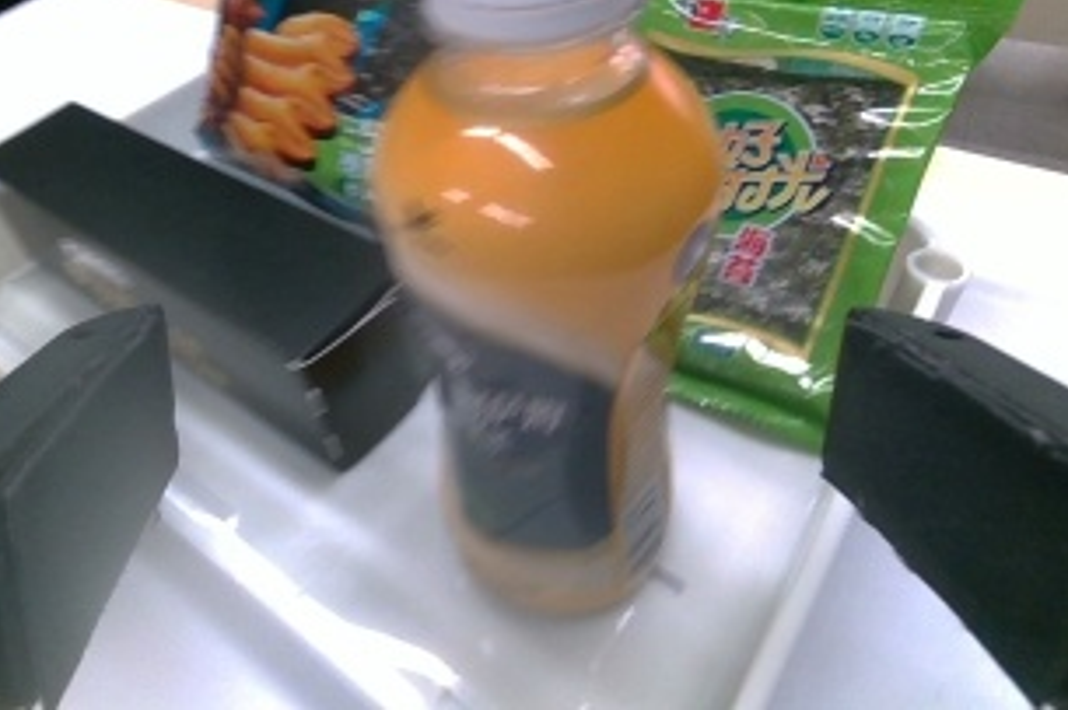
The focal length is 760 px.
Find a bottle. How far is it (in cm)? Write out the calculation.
Location: (541, 246)
Endpoints: (386, 243), (705, 243)
Size in pixels = 705 - 386 = 319 px
True size ≈ 5.4 cm
Distance from the camera = focal length × true size / size in pixels = 760 × 5.4 / 319 = 12.9 cm
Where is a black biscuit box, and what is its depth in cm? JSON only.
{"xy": [197, 267], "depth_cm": 22.3}
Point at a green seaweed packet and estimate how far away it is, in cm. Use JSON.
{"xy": [810, 148], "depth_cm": 23.5}
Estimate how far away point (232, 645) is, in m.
0.20
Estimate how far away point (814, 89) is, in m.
0.24
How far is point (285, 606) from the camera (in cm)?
20.5
